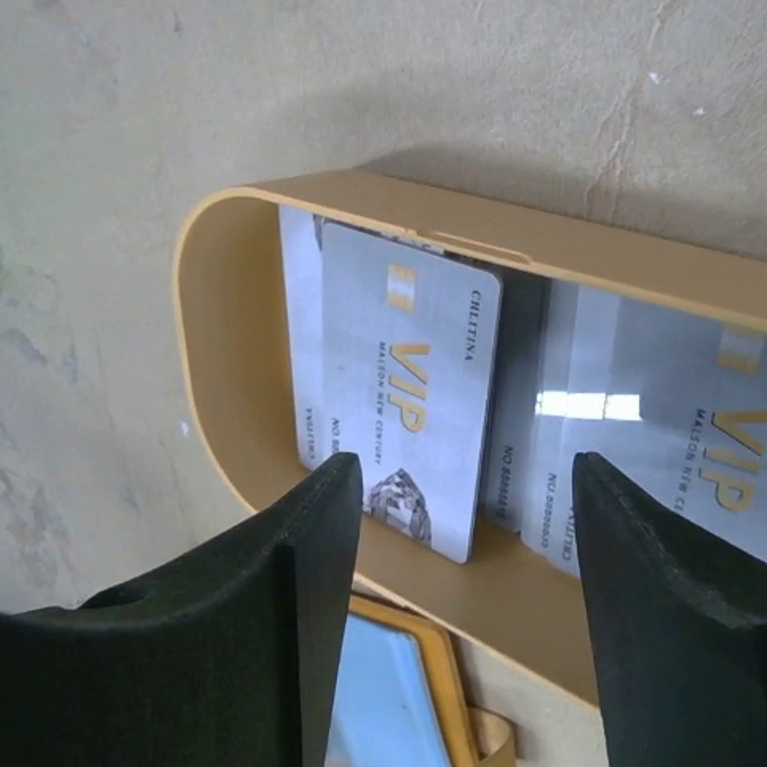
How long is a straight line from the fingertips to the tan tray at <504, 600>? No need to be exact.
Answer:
5 cm
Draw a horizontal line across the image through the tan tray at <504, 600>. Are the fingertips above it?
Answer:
yes
